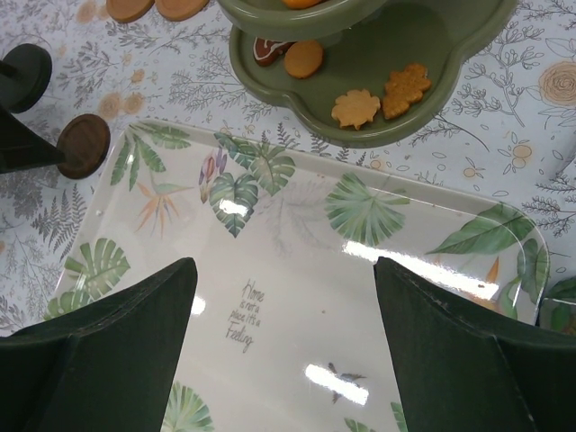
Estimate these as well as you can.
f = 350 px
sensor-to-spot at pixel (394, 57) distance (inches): 13.1
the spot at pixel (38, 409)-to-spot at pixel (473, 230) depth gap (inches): 8.7
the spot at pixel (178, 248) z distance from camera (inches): 14.7
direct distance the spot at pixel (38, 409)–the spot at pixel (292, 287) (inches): 10.5
